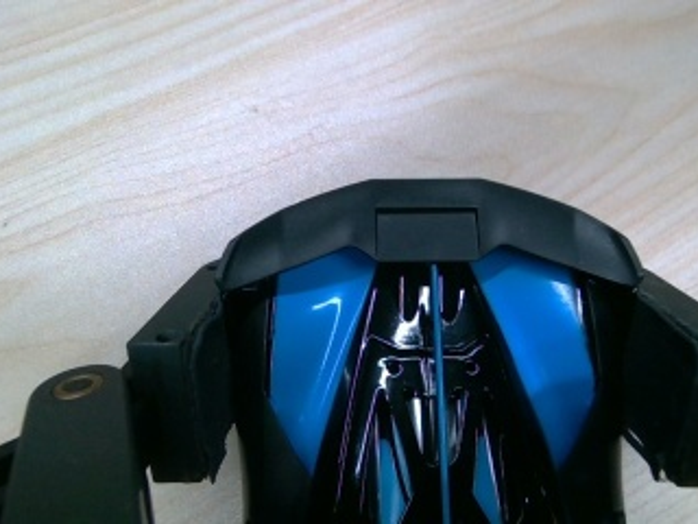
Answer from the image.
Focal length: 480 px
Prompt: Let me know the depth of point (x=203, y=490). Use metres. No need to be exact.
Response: around 0.10 m

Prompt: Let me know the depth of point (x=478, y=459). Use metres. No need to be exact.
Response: around 0.07 m

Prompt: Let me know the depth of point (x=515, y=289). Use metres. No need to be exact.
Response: around 0.07 m

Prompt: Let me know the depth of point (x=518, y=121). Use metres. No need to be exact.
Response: around 0.12 m

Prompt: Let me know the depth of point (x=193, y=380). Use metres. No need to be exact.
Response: around 0.07 m

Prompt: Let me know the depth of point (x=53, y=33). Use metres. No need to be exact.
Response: around 0.13 m

